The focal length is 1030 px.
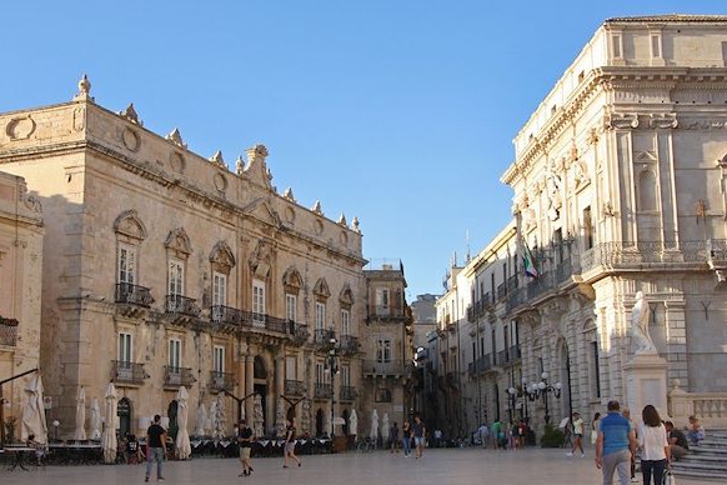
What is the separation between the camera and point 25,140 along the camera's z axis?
111ft

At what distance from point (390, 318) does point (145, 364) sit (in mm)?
26919

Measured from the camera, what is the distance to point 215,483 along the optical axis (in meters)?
19.4

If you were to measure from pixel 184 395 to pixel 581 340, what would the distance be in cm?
1333

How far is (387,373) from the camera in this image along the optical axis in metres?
58.3

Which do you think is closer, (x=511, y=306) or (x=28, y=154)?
(x=28, y=154)

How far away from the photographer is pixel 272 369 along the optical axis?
45.6m

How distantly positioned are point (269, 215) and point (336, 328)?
30.3 feet

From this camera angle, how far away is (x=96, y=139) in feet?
111

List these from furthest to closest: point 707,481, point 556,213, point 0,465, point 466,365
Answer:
point 466,365 > point 556,213 > point 0,465 > point 707,481

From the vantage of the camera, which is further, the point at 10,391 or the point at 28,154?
the point at 28,154

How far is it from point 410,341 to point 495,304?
21459 mm

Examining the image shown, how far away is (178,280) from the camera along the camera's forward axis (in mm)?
38458

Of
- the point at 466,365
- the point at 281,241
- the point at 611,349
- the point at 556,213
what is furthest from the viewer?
the point at 466,365

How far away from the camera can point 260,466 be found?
91.5ft

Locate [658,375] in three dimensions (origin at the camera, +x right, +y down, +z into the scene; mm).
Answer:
(6559, 2960, 23051)

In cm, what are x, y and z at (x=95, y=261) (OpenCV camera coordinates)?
(-876, 63, 3334)

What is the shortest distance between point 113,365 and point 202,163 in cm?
1073

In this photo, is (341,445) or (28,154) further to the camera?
(341,445)

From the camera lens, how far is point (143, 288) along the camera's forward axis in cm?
3536

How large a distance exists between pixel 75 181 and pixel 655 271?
18.4 meters

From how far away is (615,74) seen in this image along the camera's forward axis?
31.8 m

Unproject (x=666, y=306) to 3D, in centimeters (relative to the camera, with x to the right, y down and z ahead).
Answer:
(907, 194, 3117)
